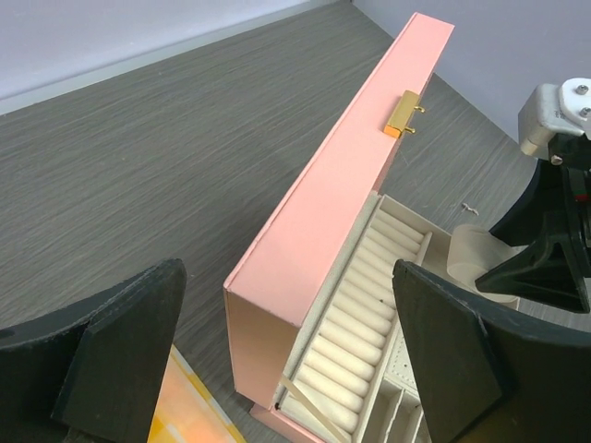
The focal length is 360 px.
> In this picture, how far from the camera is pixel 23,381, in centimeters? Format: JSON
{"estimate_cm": 6.0}
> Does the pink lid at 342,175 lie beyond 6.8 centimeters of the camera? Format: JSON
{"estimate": true}
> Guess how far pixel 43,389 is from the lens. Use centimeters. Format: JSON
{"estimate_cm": 6.5}
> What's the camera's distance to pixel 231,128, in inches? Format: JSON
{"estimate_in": 18.0}
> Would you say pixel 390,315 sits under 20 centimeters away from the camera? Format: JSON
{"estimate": false}
